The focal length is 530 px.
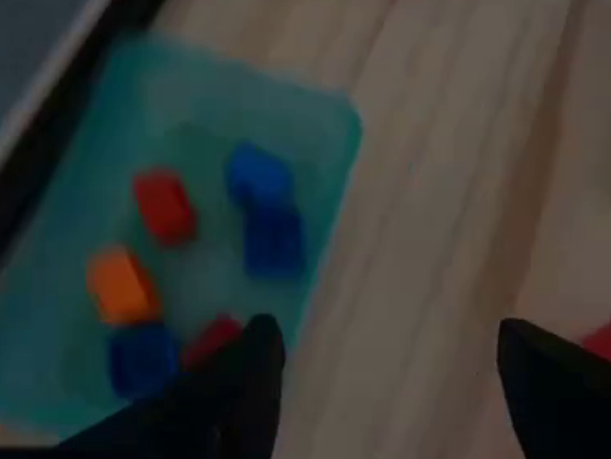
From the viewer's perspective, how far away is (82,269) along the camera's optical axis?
29.1 centimetres

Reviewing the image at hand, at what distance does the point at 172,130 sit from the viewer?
32.0 centimetres

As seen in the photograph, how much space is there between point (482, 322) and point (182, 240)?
0.581ft

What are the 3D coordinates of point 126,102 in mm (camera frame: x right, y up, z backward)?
(-91, 65, -284)

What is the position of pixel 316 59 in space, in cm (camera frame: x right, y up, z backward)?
(0.8, 10.8, -34.3)

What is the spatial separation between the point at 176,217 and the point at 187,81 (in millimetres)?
73

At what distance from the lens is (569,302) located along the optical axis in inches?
12.01

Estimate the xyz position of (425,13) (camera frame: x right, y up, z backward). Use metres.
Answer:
(0.081, 0.145, -0.356)

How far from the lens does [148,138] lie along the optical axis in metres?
0.314

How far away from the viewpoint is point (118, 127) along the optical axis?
0.288m

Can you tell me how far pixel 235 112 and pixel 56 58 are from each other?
0.110 metres

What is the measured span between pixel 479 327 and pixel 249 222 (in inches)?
5.67

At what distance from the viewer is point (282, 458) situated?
27.6 cm

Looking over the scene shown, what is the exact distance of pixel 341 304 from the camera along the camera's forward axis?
0.985 ft

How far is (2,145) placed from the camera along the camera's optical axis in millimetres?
302

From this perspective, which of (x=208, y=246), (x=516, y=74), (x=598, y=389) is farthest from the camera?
(x=516, y=74)

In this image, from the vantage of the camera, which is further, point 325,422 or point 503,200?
point 503,200

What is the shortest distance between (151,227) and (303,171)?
0.088 m

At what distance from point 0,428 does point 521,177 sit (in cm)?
32.4

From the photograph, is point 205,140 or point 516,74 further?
point 516,74

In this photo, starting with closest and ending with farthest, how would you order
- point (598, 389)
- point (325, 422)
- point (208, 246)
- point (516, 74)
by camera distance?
point (598, 389), point (325, 422), point (208, 246), point (516, 74)

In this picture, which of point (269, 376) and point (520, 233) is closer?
point (269, 376)

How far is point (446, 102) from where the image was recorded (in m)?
0.339
